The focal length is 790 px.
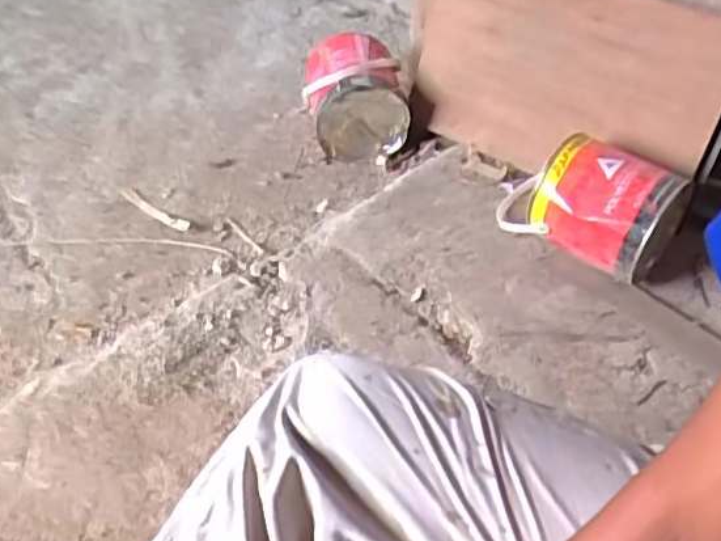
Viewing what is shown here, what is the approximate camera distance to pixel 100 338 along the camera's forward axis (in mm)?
1069

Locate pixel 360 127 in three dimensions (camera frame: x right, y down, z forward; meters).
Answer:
(0.000, -0.229, 1.264)

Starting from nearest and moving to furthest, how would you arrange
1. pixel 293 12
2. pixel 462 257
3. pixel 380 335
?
pixel 380 335, pixel 462 257, pixel 293 12

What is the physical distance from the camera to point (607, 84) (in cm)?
114.3

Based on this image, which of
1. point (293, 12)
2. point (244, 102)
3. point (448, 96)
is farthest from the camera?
point (293, 12)

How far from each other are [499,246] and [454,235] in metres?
0.067

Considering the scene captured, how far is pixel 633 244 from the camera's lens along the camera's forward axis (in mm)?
987

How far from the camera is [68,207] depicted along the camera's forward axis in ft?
4.155

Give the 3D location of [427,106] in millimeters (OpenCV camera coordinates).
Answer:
(108, -265, 1274)

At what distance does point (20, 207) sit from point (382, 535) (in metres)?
0.966

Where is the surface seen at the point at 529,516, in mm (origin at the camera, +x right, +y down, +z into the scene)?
(110, 160, 511)

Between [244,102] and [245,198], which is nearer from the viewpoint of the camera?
[245,198]

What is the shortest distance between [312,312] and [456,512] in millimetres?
574

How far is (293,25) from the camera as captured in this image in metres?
1.665

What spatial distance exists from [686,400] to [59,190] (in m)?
1.000

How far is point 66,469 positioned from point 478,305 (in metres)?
0.552

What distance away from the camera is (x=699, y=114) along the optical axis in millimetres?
1045

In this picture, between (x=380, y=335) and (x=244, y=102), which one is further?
(x=244, y=102)

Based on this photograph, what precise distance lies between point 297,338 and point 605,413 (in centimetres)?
40.0

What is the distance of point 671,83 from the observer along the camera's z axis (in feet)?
3.445

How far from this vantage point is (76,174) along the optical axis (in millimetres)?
1334

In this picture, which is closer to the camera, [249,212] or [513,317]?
[513,317]

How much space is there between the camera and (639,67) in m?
1.076
